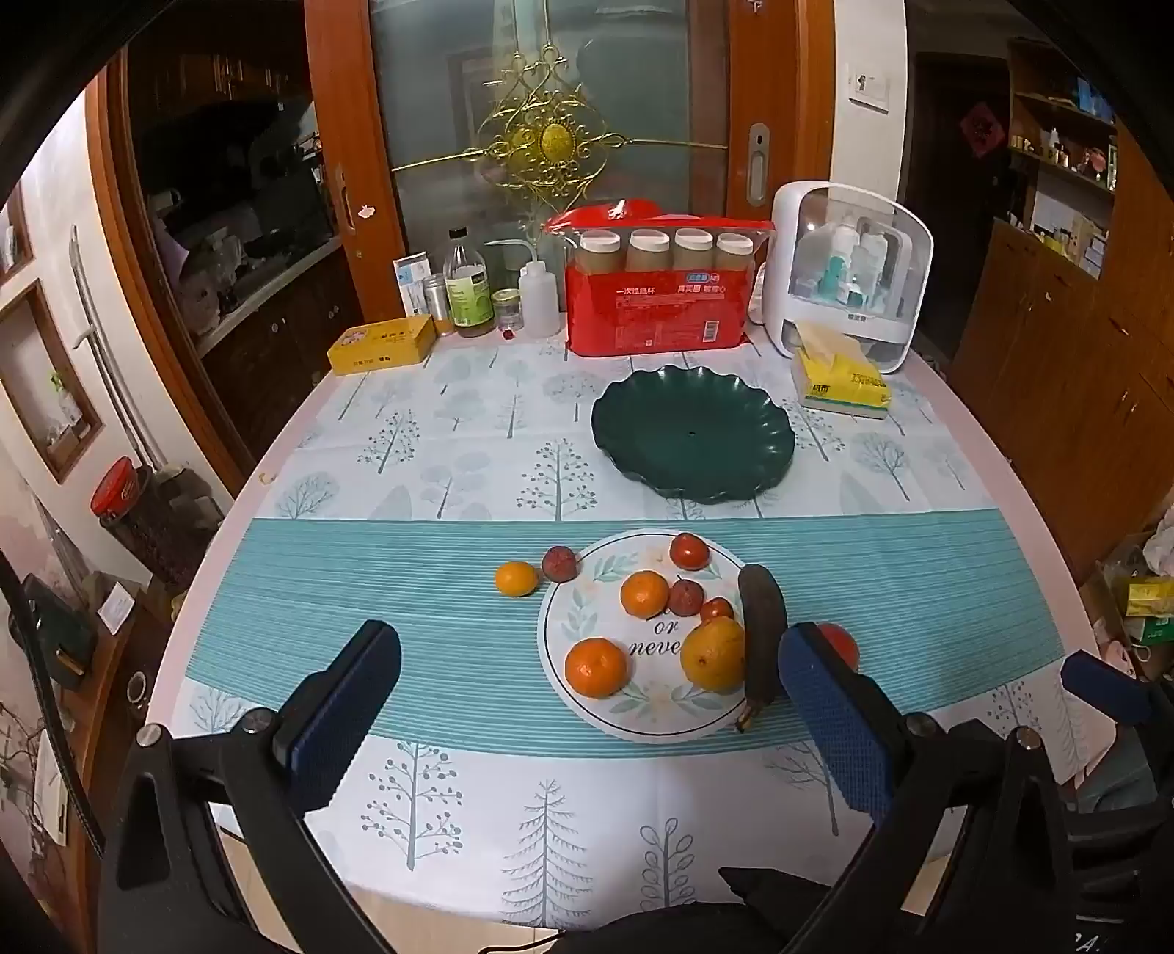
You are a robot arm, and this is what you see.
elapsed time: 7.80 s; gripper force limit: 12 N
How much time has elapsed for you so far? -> The elapsed time is 7.80 s.
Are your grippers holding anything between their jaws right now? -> No, nothing is being held between the jaws.
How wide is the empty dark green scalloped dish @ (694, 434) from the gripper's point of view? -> about 24.4 cm
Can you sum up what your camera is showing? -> Black and blue gripper jaws reach over a cloth-covered dining table with assorted fruit on and around a round patterned mat, a dark green scalloped dish behind it, and bottles, packets and a red pack of cups along the far edge.
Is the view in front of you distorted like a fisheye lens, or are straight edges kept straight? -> Distorted like a fisheye lens
